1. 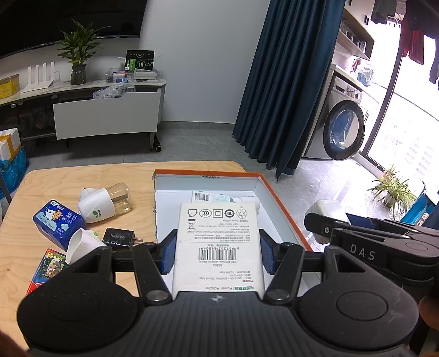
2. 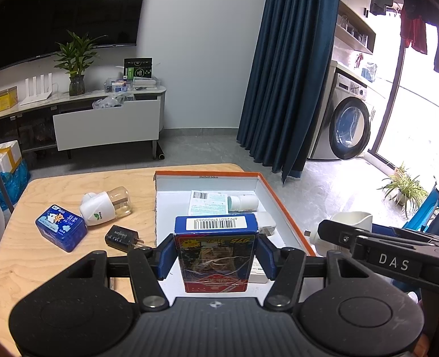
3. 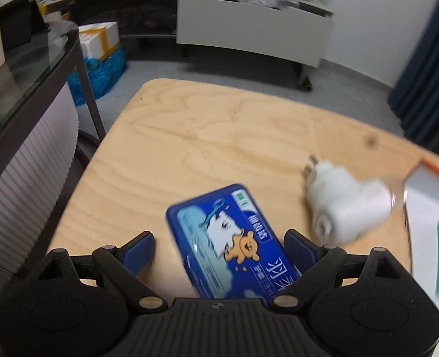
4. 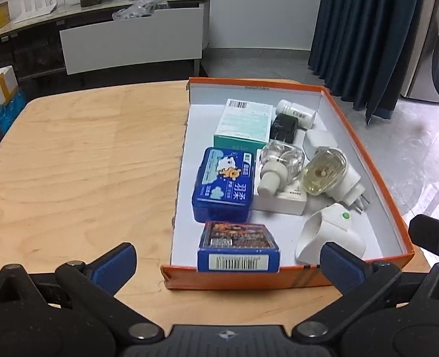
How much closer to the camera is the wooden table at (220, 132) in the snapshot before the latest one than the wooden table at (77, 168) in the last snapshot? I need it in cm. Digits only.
11.8

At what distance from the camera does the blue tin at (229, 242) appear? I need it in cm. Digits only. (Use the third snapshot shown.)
13.1

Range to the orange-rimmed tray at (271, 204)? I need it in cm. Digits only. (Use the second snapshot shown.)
41.2

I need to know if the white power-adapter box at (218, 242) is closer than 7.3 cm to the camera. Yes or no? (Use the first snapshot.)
No.

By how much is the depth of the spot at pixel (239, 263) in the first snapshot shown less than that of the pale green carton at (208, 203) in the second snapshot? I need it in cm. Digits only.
24.9

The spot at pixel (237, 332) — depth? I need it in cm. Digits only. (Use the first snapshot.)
4.5

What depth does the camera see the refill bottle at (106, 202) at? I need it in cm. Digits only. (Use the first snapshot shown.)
29.2

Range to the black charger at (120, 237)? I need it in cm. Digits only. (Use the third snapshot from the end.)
28.9

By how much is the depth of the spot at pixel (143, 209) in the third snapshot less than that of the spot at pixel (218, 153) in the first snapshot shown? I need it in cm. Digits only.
128.8

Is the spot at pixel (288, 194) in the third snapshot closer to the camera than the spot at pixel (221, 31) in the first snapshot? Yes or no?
Yes.

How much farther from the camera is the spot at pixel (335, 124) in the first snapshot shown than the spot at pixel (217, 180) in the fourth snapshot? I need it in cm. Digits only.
115.4

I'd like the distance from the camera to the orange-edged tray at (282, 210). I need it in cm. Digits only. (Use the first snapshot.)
36.9

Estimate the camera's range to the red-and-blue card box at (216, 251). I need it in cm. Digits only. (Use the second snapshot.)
14.0

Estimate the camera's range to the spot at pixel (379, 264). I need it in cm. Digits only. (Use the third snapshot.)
7.5

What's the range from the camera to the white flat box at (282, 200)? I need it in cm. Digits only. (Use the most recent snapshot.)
29.2

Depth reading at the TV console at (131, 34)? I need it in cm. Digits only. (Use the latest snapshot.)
102.0

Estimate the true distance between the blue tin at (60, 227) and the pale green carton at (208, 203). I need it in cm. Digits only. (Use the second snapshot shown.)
26.0

